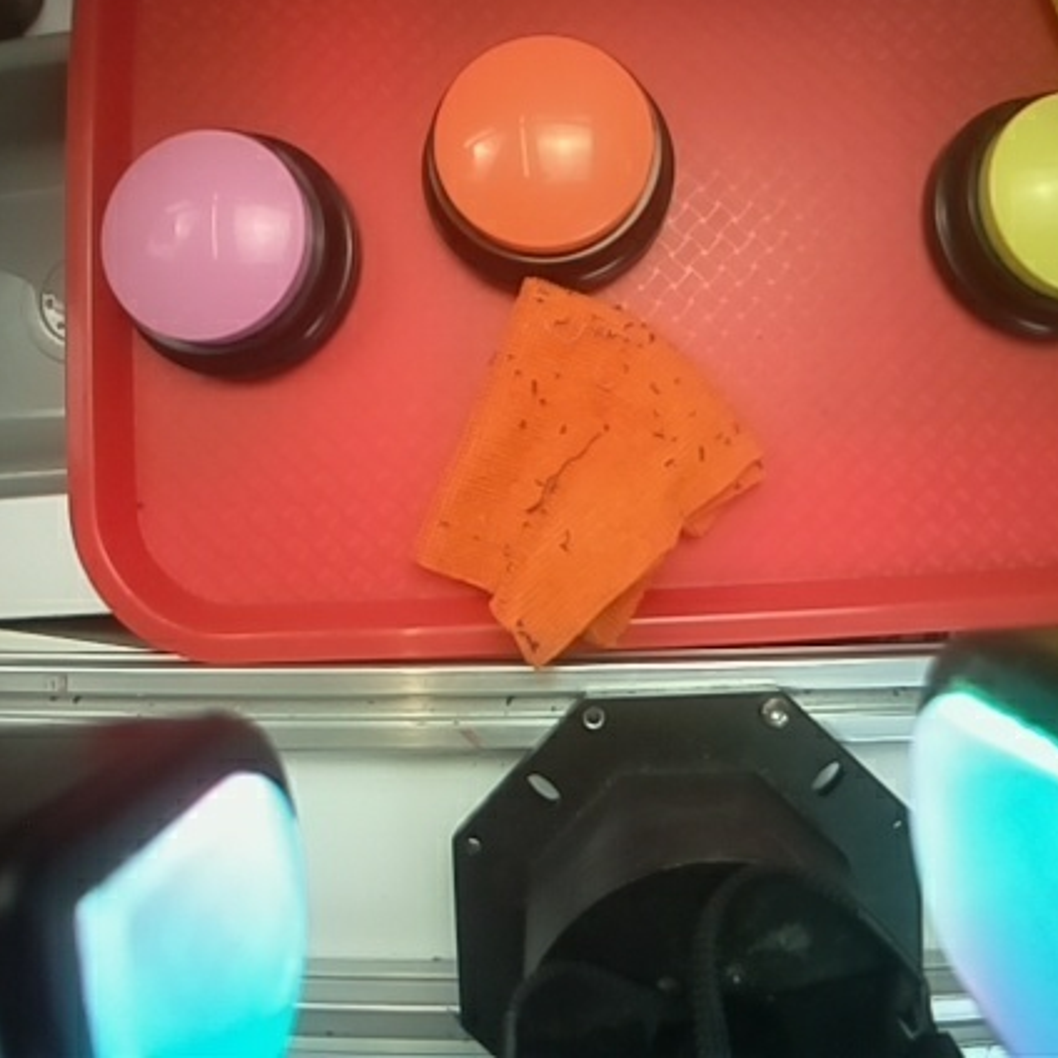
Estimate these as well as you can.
open gripper how much for the orange button?
(A) 0.075 m
(B) 0.116 m
-> (A)
Estimate the true distance between the tray at column 135, row 8 and the orange cloth at column 582, row 470.
(A) 0.146 m
(B) 0.244 m
-> (B)
